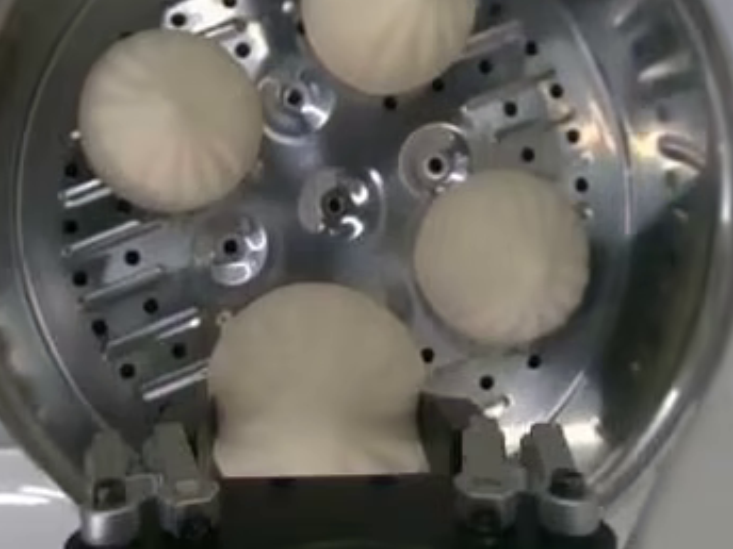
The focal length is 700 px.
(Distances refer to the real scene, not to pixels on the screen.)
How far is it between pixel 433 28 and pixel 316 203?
0.09 m

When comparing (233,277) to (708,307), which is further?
(233,277)

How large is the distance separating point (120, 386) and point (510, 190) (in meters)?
0.19

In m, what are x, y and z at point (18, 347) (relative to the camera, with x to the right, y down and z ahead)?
(-0.135, 0.029, 0.261)

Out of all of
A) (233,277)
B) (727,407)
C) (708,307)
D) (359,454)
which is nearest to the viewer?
(359,454)

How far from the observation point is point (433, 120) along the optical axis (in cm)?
33.3

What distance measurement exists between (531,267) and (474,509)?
0.500 feet

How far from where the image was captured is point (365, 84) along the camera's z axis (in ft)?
1.02

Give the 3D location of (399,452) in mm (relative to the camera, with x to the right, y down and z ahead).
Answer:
(10, 59, 236)

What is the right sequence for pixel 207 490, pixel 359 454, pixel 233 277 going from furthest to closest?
1. pixel 233 277
2. pixel 359 454
3. pixel 207 490

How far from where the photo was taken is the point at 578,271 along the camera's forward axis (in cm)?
29.7

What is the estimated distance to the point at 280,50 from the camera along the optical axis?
12.64 inches

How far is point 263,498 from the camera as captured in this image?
158 mm

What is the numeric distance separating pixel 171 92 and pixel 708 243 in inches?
8.51

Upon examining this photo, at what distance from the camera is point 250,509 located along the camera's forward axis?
154 millimetres

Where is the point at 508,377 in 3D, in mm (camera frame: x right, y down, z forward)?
(65, 48, 338)

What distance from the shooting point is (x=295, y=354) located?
0.24 metres

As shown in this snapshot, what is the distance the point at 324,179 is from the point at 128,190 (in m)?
0.09

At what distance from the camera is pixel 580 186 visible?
0.35 meters

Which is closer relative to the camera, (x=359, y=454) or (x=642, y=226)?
(x=359, y=454)

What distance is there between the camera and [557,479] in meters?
0.16

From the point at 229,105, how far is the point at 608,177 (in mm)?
183
